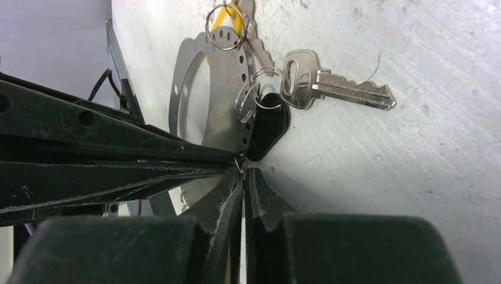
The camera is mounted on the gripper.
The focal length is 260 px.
Input: Give me the direct distance from the black tag at (272,122) to the silver key at (314,84).
Output: Best guess: 3.3 cm.
Input: From the image, estimate how long the black tag at (272,122) really is.
Output: Roughly 3.5 cm at its longest.
